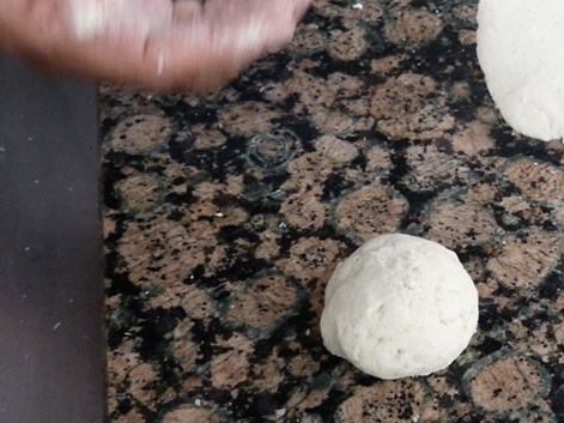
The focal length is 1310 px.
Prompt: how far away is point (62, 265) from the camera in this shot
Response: 0.713 m.

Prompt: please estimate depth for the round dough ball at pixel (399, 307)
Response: 0.529 m.

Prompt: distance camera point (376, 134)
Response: 0.626 m.

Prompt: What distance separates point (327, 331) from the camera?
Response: 0.537 m.

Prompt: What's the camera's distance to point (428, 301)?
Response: 0.532 m.

